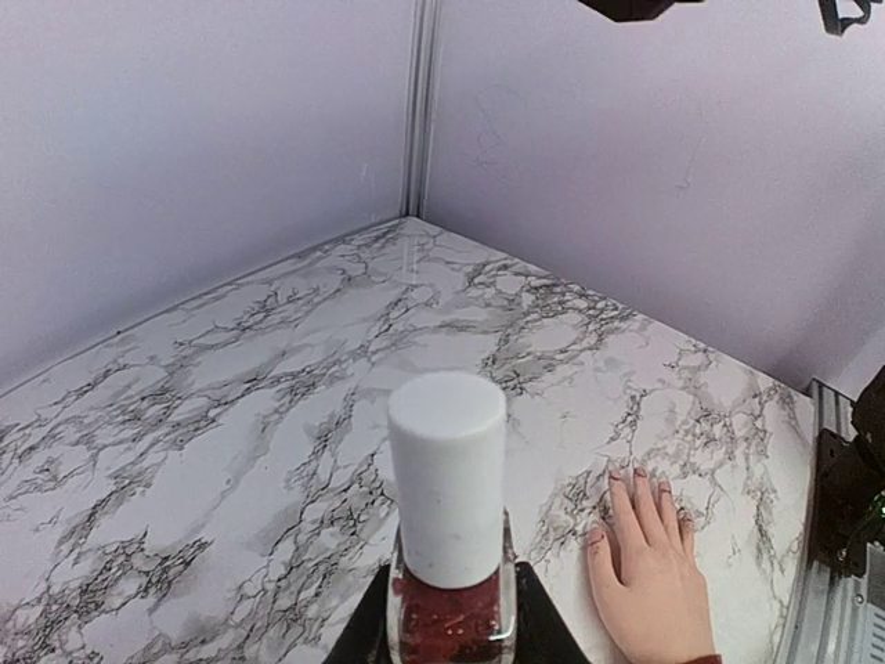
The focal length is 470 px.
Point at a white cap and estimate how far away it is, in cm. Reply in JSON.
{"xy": [447, 418], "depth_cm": 5.6}
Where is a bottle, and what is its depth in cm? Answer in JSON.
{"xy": [452, 570], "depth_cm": 6.2}
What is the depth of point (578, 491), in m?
0.359
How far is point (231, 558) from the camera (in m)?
0.280
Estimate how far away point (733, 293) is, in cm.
55.8
